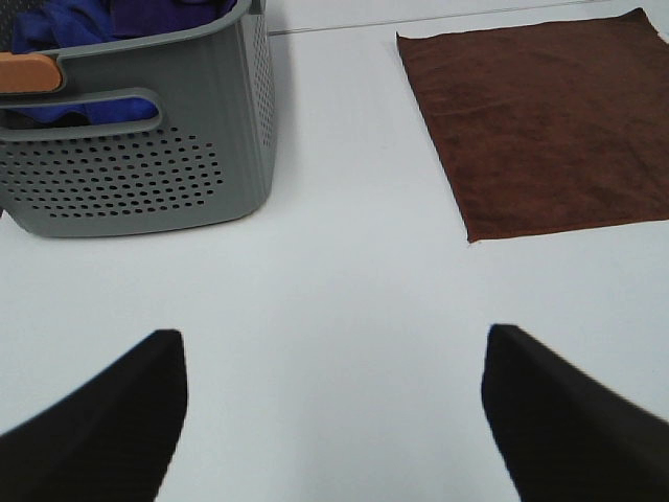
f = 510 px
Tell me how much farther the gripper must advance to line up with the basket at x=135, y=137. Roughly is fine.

roughly 28 centimeters

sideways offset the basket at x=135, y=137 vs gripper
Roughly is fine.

left 14 centimeters

